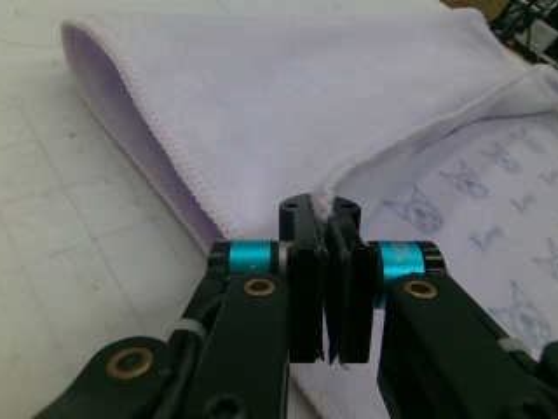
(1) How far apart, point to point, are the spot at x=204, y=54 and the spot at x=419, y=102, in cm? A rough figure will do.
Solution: 13
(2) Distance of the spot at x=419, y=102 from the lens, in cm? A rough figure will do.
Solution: 23
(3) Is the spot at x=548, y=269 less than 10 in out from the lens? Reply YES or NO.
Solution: YES.
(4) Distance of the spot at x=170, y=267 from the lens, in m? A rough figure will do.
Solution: 0.12
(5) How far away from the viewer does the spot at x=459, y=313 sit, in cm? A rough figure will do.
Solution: 6
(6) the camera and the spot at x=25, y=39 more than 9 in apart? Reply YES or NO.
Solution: NO.
